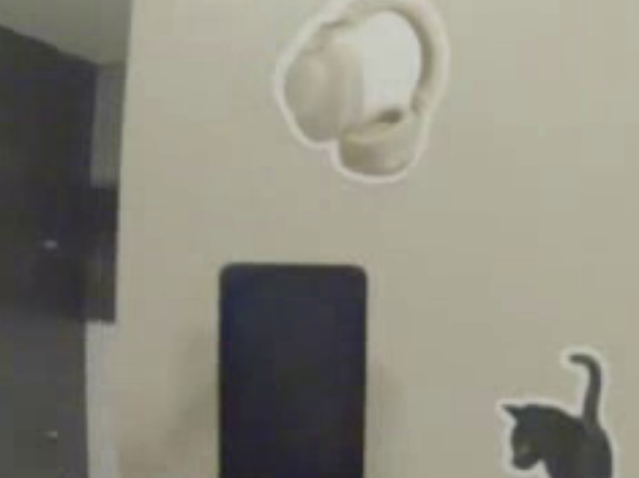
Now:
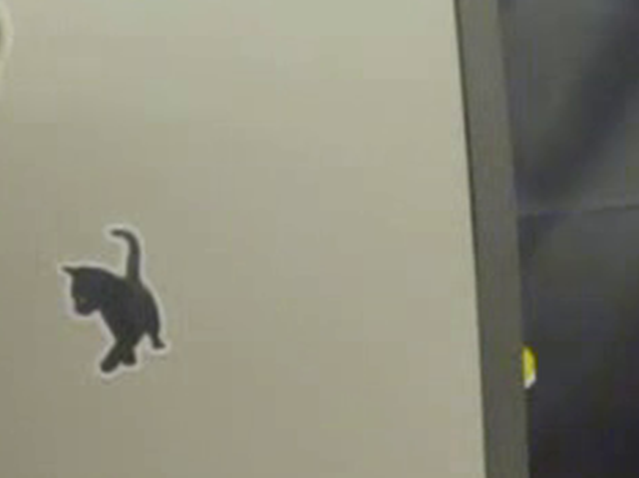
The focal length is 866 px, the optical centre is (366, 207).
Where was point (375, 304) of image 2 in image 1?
out of view
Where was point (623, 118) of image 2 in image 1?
out of view
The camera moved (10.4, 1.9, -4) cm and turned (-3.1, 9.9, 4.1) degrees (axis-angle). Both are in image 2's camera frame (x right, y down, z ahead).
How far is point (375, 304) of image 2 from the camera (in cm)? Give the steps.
Match in image 1: out of view, so can't triangulate
Estimated depth ≈ 34.6 cm
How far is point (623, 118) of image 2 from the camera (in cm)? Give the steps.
Match in image 1: out of view, so can't triangulate
Estimated depth ≈ 84.3 cm
